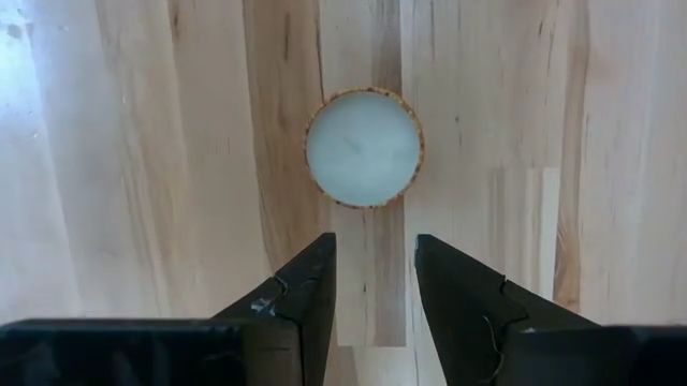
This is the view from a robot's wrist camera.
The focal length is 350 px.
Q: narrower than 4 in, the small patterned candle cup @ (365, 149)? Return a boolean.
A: true
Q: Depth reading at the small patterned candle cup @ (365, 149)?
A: ~6.7 in
